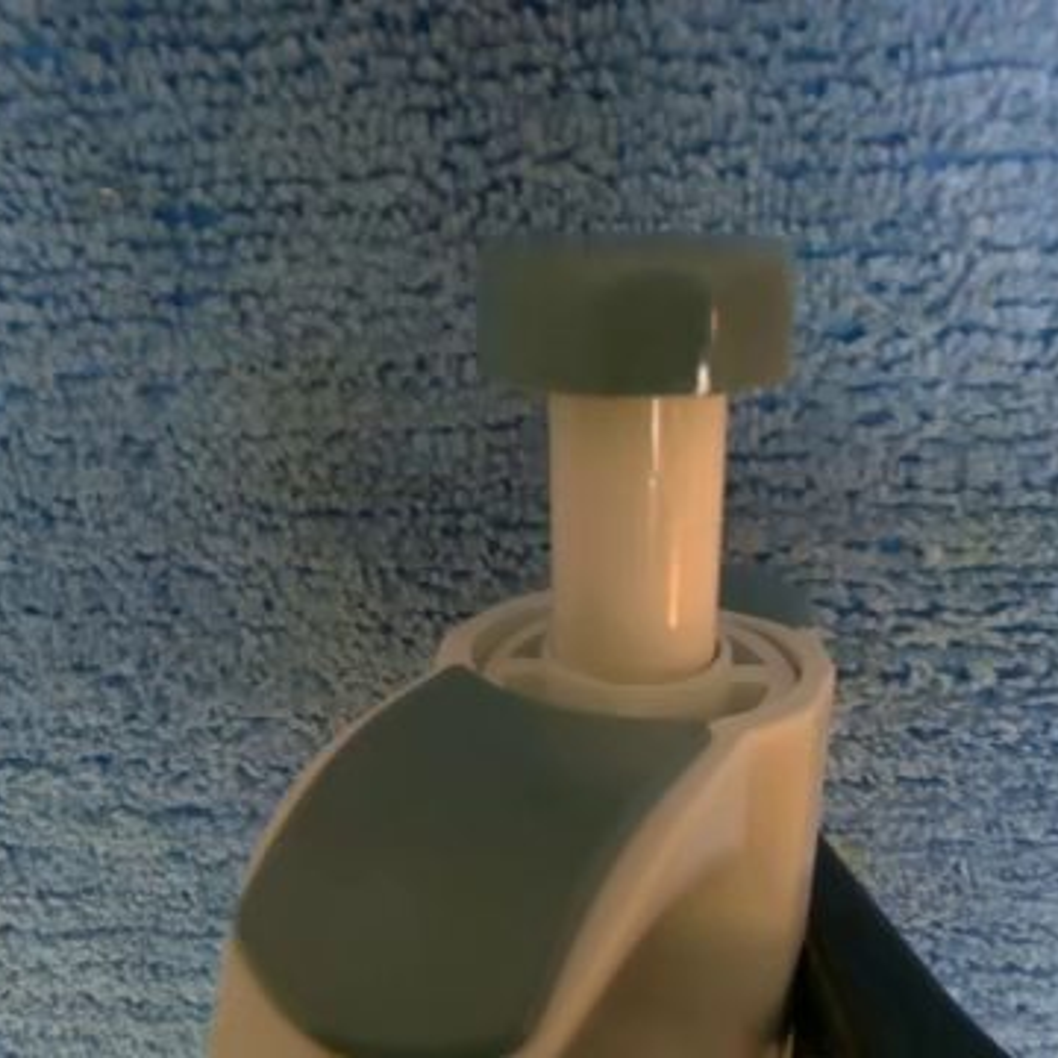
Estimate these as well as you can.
Q1. wondering how long the grey plunger button at x=653, y=312 is
Report lengths in centimetres. Format: JSON
A1. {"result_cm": 2}

Q2. How far is the grey plunger button at x=653, y=312 from where the picture was taken? Report lengths in centimetres. Format: JSON
A2. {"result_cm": 6}

Q3. Find the true width of the grey plunger button at x=653, y=312. Report lengths in centimetres. Format: JSON
A3. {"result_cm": 1}

